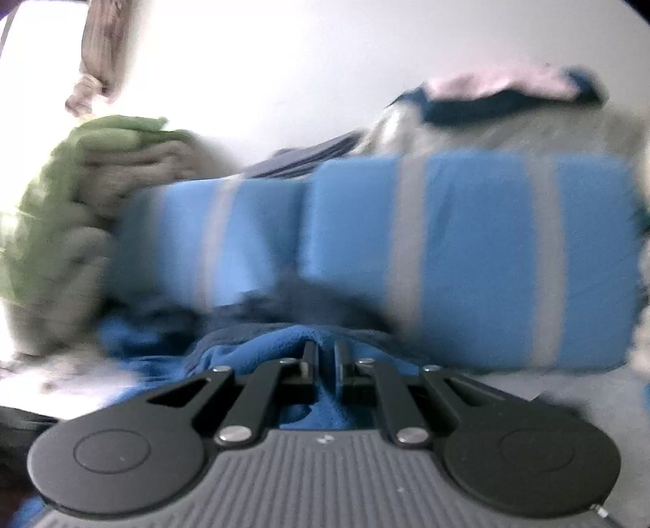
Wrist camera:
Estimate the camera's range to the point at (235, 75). 32.9 in
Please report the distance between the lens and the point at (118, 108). 44.8 in
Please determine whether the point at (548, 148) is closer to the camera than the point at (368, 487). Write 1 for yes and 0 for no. 0
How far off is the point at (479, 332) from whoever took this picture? 15.1 in
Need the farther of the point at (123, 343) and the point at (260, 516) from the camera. The point at (123, 343)
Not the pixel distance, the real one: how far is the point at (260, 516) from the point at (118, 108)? 70.1 in
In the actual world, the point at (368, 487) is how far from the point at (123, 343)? 22.5 in
